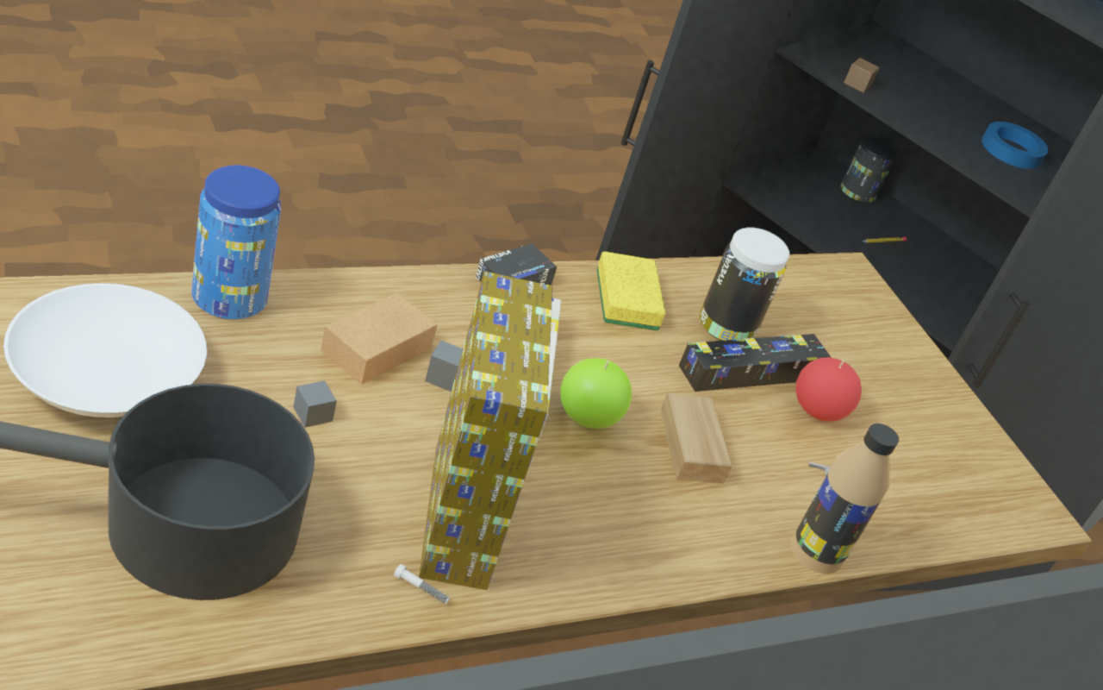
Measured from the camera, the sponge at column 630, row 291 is 1.6 metres away.
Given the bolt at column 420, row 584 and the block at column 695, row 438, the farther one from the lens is the block.
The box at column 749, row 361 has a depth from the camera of 1.5 metres.
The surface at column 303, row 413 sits 1.3 metres from the camera.
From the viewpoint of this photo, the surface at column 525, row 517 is 1.3 metres away.
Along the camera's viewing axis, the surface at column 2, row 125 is 2.6 metres out.
